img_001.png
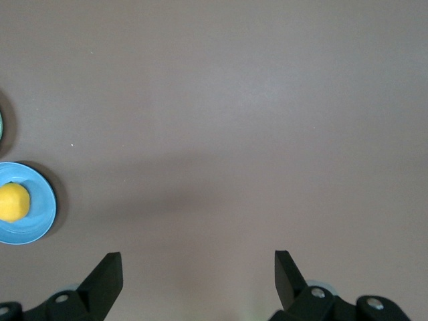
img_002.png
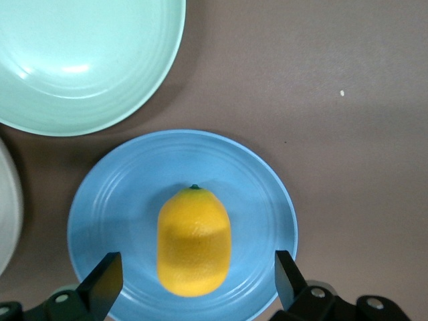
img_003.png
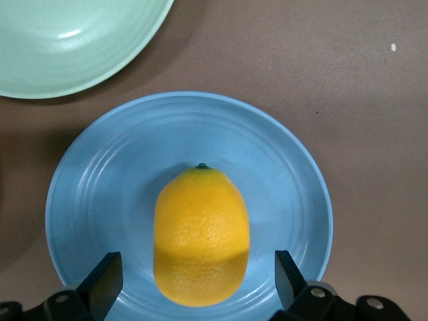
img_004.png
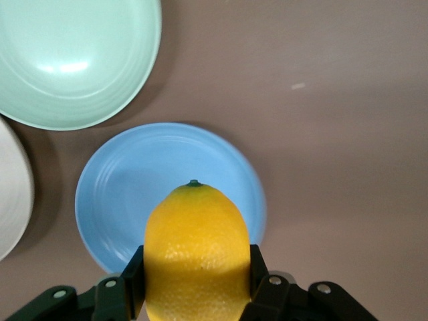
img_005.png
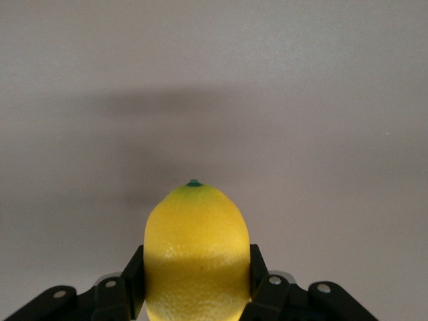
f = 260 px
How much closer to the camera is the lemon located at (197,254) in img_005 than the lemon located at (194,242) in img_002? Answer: 2.4 inches.
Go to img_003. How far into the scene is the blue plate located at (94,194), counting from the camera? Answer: ~7.2 inches.
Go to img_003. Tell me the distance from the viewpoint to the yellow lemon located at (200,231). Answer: ~5.4 inches.
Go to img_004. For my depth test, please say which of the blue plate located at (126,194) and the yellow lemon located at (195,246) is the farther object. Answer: The blue plate.
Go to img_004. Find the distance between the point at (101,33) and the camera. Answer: ~9.6 inches.
